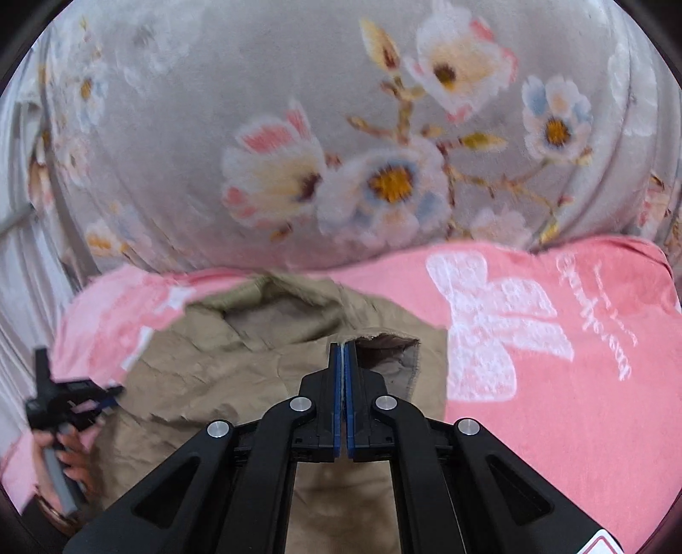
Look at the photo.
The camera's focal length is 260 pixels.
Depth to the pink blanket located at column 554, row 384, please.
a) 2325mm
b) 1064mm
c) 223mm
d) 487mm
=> c
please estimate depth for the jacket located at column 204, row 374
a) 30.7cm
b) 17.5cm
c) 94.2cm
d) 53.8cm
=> a
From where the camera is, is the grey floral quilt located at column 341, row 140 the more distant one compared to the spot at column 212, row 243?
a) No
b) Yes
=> a
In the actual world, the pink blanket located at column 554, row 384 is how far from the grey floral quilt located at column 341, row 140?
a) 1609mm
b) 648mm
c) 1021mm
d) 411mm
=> d
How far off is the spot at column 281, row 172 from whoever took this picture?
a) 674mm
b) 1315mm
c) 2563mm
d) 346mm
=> d
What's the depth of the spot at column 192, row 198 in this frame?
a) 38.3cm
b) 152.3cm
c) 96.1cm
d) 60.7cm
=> a
